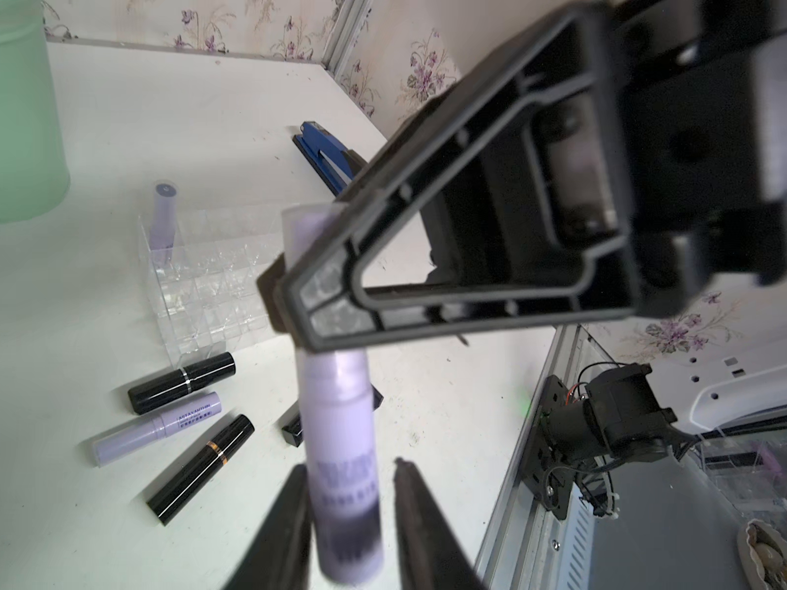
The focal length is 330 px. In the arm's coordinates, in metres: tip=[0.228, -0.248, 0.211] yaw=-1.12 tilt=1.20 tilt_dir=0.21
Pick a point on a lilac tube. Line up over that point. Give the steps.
Lilac tube: pixel (203, 404)
Where the gripper would land: (209, 530)
Offset right in the image ≈ -0.027 m
Offset up in the image ≈ 0.075 m
Image right, in the arm's axes = (cos(yaw), sin(yaw)) = (cos(-1.12), sin(-1.12)) = (0.436, -0.900)
Image up, in the arm's axes = (-sin(yaw), cos(yaw)) = (0.900, 0.436)
Move = offset right × image right + offset up × image up = -0.027 × (0.436, -0.900) + 0.075 × (0.900, 0.436) = (0.056, 0.057) m
Target = tip + move = (0.228, -0.248) + (0.056, 0.057) = (0.284, -0.191) m
Length of the move = √(0.056² + 0.057²) = 0.080 m
Lined up before the move (within 0.02 m)? 0.080 ≥ 0.02, so no
